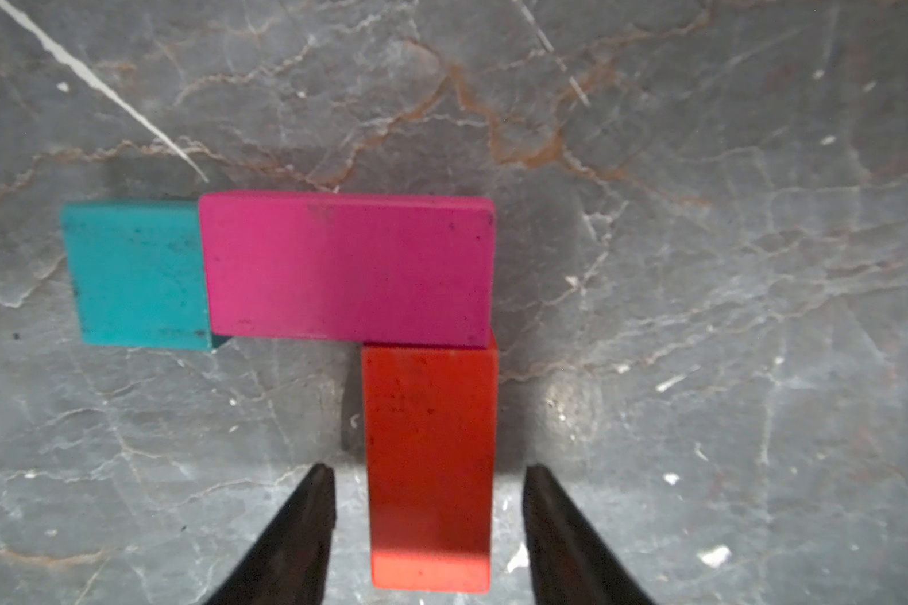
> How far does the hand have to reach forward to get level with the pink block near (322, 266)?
0.9 centimetres
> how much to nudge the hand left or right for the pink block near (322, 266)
left by 2.5 centimetres
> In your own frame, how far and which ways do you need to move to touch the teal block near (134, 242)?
left by 6.4 centimetres, then up by 5.5 centimetres, then forward by 1.1 centimetres
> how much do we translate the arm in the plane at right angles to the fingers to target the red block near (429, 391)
left by 0.3 centimetres, then up by 2.7 centimetres
